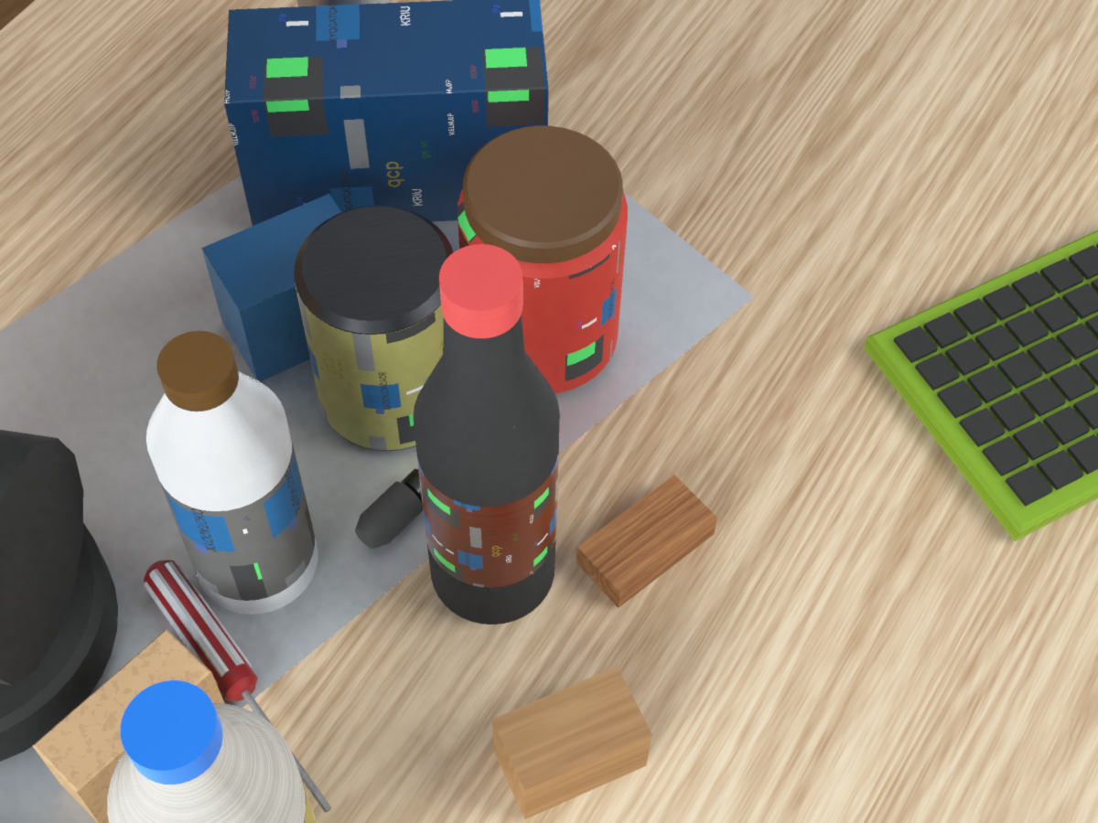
1. At what distance from the camera does the bottle at 487,447 appear (inches)?
About 24.6 in.
2. Estimate depth: the block at 646,540. Measure in inches.
About 29.8 in.
3. Can you tell how far the can at 372,319 is from the camera (inches)?
About 27.9 in.
4. Quick one: depth of the point at 125,116 (inches)?
About 36.2 in.
5. which of the point at 496,533 and the point at 415,18 does the camera see from farther away
The point at 415,18.
6. How distant is the can at 372,319 from the point at 469,127 (inches)?
About 6.1 in.
7. What's the z-distance of the point at 316,256 from the camera (inches)?
About 28.6 in.
8. Compute the depth of the point at 469,127 in camera coordinates. Measure in inches.
About 32.2 in.
